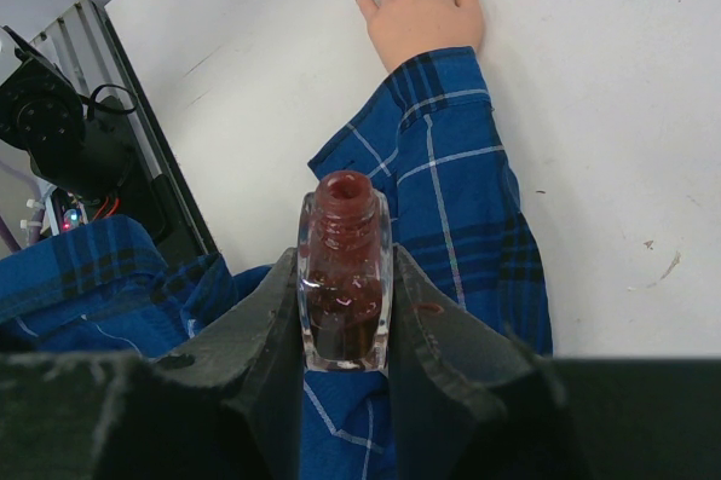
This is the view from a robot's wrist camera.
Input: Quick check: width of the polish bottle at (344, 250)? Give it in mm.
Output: I'd put it at 22 millimeters.
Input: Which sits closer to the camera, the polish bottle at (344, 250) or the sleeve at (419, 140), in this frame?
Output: The polish bottle is in front.
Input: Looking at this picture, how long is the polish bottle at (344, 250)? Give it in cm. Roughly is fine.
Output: 5 centimeters.
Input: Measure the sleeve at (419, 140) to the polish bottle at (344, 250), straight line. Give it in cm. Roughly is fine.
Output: About 22 centimeters, straight-line.
